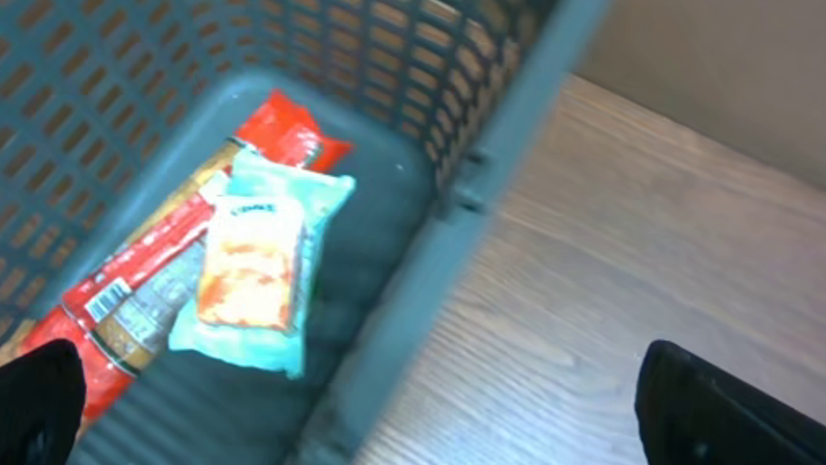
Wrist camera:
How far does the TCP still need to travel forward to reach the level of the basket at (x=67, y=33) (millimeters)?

268 millimeters

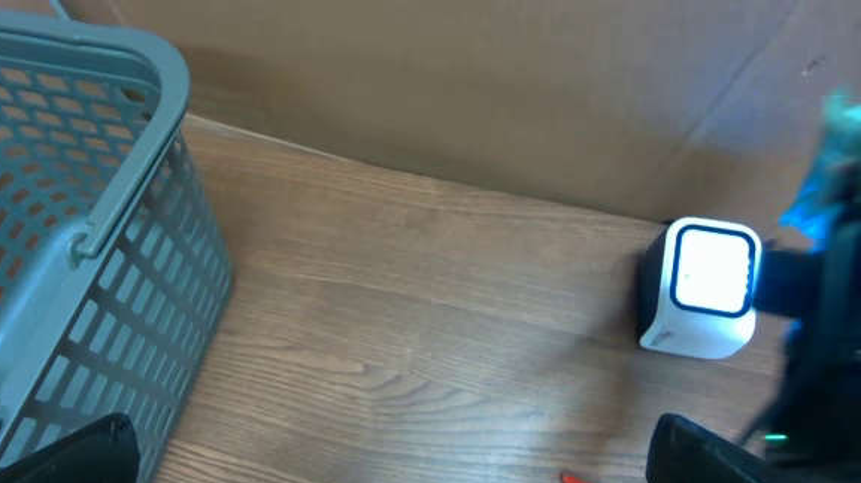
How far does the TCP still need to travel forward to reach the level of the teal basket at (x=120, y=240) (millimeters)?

215 millimeters

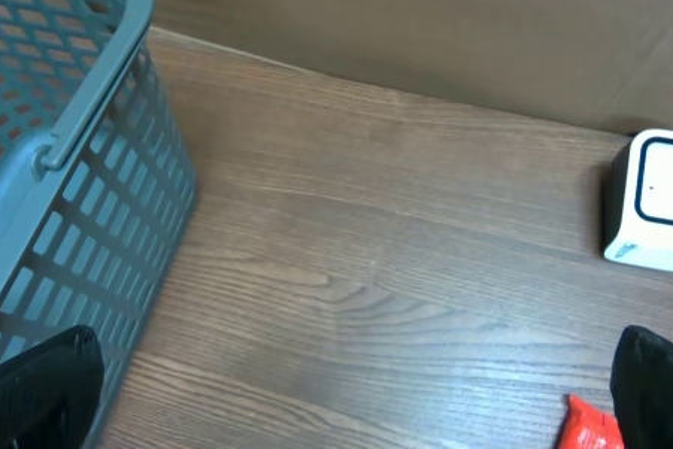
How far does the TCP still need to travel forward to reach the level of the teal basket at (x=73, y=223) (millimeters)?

204 millimeters

